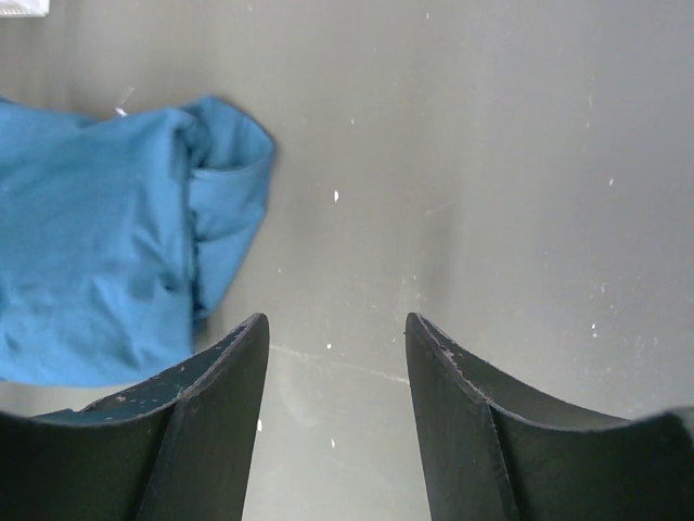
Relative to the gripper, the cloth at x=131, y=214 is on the left.
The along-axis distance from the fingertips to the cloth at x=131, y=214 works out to 152mm.
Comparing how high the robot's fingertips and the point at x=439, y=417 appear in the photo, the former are higher.
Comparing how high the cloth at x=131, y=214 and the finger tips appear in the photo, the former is higher.
